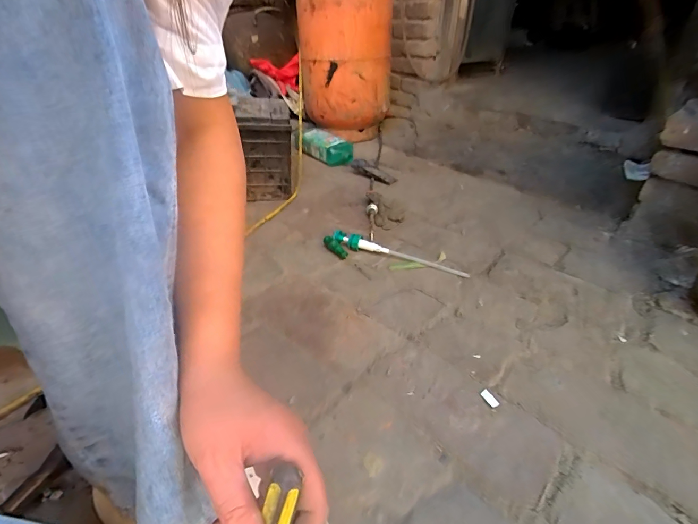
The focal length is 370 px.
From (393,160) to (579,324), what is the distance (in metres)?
0.833

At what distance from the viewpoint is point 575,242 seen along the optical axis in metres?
0.781

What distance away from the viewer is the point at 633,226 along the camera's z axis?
759 mm

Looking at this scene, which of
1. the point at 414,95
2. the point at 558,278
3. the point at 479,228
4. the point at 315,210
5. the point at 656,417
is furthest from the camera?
the point at 414,95

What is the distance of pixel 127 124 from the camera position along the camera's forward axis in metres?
0.188

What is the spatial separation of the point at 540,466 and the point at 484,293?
299 mm

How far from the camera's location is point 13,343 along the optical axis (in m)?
0.454

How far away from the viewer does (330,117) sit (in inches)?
49.87

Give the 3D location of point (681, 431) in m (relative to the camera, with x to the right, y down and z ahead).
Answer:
(0.394, 0.201, 0.441)

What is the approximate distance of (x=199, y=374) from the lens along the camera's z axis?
0.250 metres

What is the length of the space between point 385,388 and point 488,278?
1.031 feet

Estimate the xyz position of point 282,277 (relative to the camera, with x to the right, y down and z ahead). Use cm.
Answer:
(-12.5, 3.0, 70.0)

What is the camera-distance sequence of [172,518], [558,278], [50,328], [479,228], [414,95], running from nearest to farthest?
[50,328], [172,518], [558,278], [479,228], [414,95]

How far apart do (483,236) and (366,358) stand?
0.407 meters

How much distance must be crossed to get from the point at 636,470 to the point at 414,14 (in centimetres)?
166.3

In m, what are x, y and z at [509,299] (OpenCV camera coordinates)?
(0.278, 0.066, 0.644)

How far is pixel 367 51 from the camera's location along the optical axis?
1.192 m

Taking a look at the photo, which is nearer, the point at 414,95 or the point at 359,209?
the point at 359,209

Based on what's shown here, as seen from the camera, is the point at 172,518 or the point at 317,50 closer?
the point at 172,518

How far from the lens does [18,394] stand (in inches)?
19.41

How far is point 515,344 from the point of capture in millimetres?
561

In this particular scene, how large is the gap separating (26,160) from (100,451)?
23.4 cm

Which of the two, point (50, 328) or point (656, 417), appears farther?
point (656, 417)
